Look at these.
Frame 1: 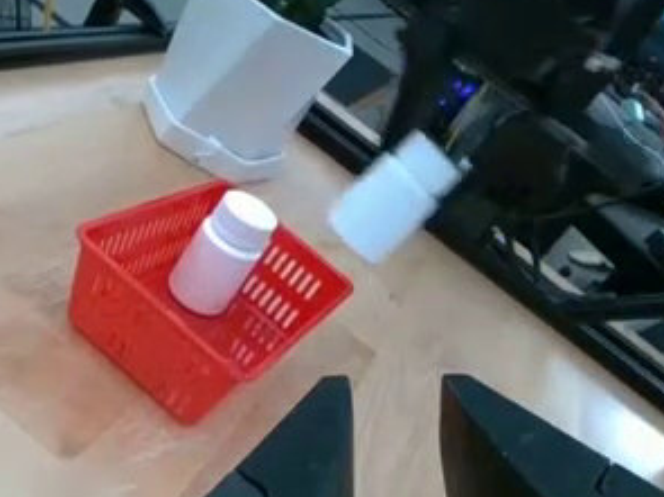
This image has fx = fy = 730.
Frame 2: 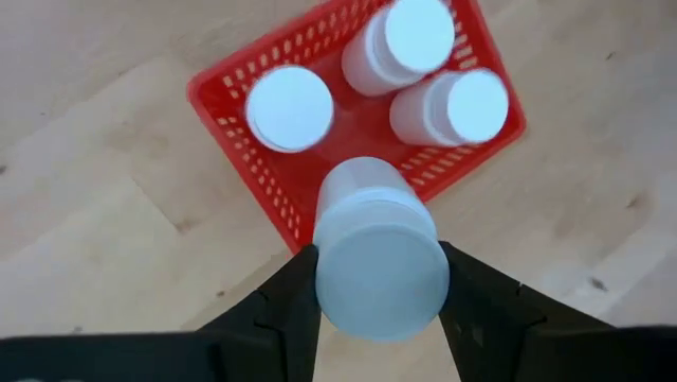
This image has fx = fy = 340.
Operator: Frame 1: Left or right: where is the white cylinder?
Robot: left
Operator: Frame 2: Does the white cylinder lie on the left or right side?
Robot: right
